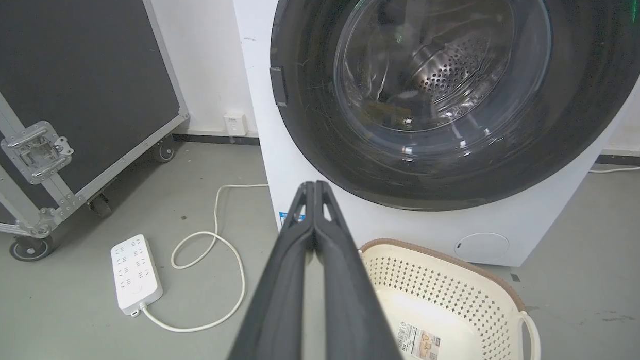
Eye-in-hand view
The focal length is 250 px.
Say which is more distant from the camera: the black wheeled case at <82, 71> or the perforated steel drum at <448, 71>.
black wheeled case
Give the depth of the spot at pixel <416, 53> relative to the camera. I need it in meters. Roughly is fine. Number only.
0.40
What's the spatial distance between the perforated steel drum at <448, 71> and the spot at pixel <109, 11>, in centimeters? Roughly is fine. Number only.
101
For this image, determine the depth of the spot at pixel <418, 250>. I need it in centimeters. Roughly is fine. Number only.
53
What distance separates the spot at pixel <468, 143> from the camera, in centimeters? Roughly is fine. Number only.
44
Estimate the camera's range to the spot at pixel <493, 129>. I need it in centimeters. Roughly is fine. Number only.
41
